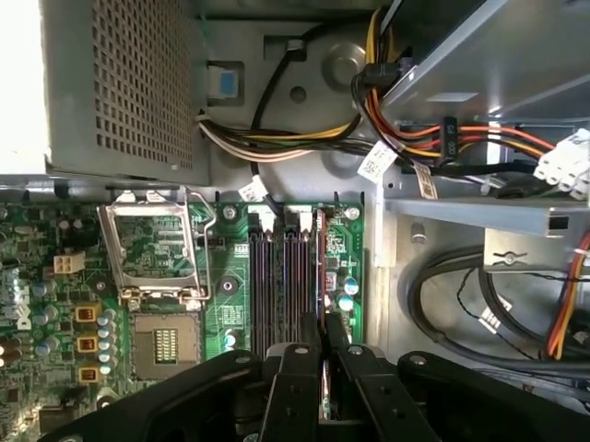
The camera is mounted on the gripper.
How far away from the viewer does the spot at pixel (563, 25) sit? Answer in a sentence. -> The camera's distance to the spot at pixel (563, 25) comes out to 8.8 cm.
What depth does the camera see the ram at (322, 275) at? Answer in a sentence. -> The camera's distance to the ram at (322, 275) comes out to 21.4 cm.
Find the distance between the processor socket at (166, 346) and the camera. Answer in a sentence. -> The processor socket at (166, 346) has a depth from the camera of 21.9 cm.
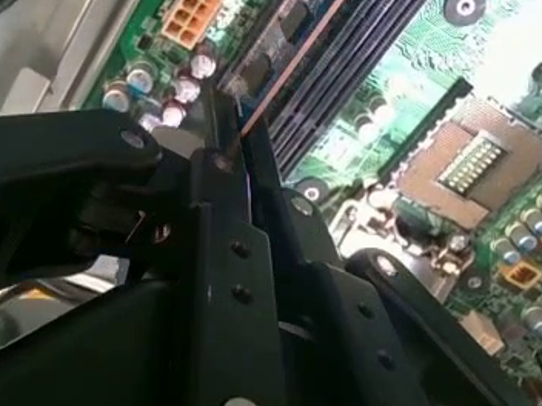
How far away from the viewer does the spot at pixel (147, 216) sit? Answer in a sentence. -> The camera's distance to the spot at pixel (147, 216) comes out to 10.9 cm.
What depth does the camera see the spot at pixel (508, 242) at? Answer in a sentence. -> The camera's distance to the spot at pixel (508, 242) comes out to 22.6 cm.
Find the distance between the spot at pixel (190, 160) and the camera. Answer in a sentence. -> The spot at pixel (190, 160) has a depth from the camera of 12.3 cm.
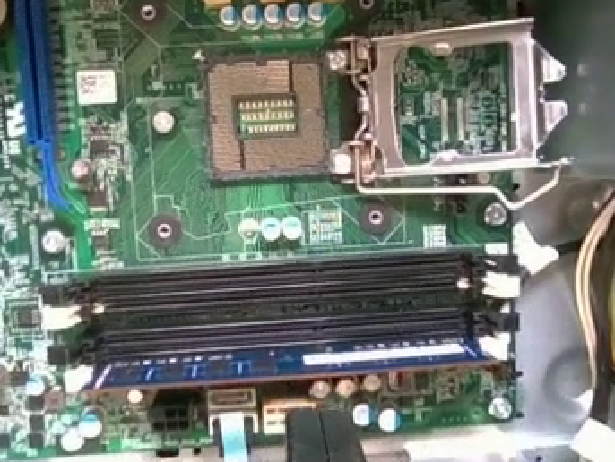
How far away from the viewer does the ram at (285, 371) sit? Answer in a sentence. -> The camera's distance to the ram at (285, 371) comes out to 23.5 cm.
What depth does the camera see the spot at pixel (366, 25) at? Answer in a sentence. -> The camera's distance to the spot at pixel (366, 25) comes out to 24.8 cm.
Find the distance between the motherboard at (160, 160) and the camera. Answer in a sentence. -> The motherboard at (160, 160) has a depth from the camera of 24.7 cm.
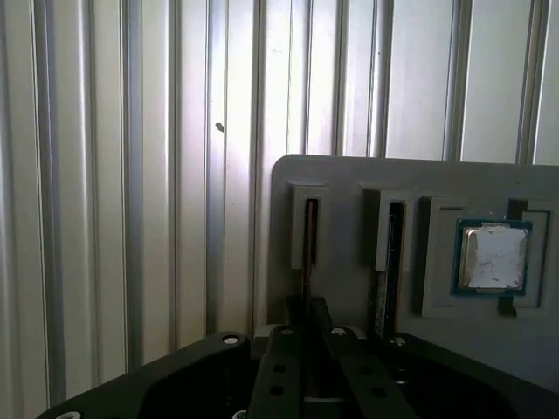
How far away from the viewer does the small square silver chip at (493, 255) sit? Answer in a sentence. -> The camera's distance to the small square silver chip at (493, 255) comes out to 15.9 cm.
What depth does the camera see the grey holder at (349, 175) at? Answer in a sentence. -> The camera's distance to the grey holder at (349, 175) comes out to 16.2 cm.
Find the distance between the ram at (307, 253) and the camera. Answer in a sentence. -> The ram at (307, 253) has a depth from the camera of 15.5 cm.
